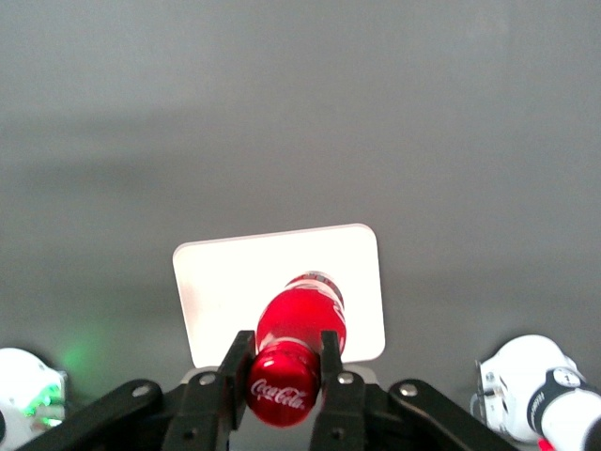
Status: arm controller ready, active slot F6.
Which one is more distant from the lens: the coke bottle at <299, 324> or the tray at <225, 282>? Tell me briefly. -> The tray.
In this picture, how far from the camera is the spot at pixel <82, 302>? Answer in a sentence. -> Its depth is about 0.690 m.
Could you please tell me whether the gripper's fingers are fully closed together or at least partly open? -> Partly open.
Say the depth of the spot at pixel <237, 255>. Answer in a sentence. -> It's 0.670 m away.
How far off is the spot at pixel <389, 76> from whoever took this picture? Tell me briefly. -> 0.596 m from the camera.
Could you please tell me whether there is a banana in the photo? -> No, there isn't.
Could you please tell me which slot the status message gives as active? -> The active slot is F6.
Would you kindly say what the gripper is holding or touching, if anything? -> The gripper is holding a red Coca-Cola bottle.
